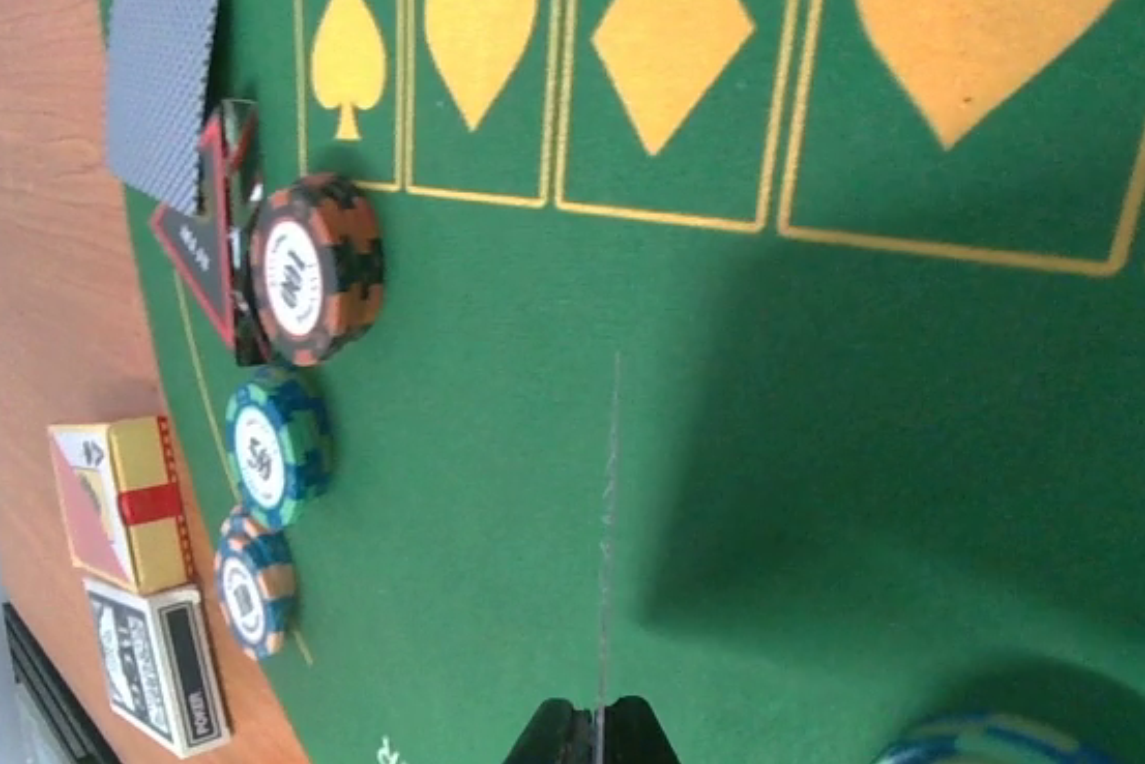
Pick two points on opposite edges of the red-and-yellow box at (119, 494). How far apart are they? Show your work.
True size ≈ 6.3 cm
Endpoints: (107, 423), (136, 590)
Size in pixels = √((136 - 107)² + (590 - 423)²) = 169 px
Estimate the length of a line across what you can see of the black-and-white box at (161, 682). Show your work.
True size ≈ 6.3 cm
Endpoints: (143, 597), (178, 755)
Size in pixels = √((178 - 143)² + (755 - 597)²) = 162 px
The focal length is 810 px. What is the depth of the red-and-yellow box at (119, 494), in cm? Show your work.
Depth = focal length · true size / size in pixels = 810 · 6.3 / 169 = 30.2 cm
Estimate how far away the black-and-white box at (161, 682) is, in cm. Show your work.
Depth = focal length · true size / size in pixels = 810 · 6.3 / 162 = 31.5 cm
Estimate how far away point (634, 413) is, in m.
0.140
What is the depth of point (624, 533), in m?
0.148
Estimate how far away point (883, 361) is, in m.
0.108
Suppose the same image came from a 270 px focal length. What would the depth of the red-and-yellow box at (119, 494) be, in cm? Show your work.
Depth = focal length · true size / size in pixels = 270 · 6.3 / 169 = 10.1 cm
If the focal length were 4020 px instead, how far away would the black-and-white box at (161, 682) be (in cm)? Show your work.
Depth = focal length · true size / size in pixels = 4020 · 6.3 / 162 = 156.3 cm
